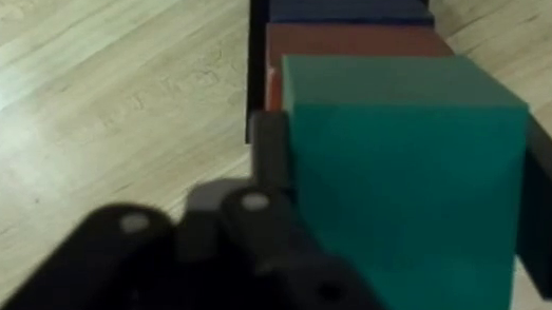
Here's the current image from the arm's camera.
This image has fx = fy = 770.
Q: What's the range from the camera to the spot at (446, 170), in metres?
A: 0.149m
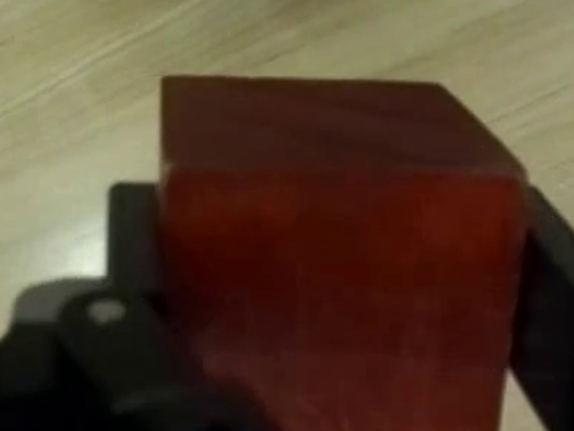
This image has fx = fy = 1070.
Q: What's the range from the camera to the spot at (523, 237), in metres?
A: 0.154m
